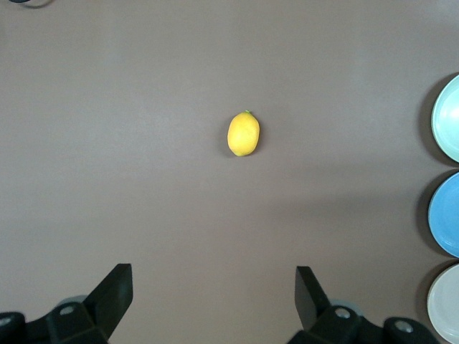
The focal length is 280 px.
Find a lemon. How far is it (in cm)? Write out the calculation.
Pixel: (244, 127)
Opposite edges: (243, 112), (243, 155)
Span in pixels = 155 - 112 = 43 px
Physical span ≈ 8.6 cm
Depth = focal length * physical span / span in pixels = 280 * 8.6 / 43 = 56.0 cm
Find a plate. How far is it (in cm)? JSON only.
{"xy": [443, 294], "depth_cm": 59.9}
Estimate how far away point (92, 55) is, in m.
0.595
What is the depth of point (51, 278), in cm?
64.8
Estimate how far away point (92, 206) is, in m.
0.626
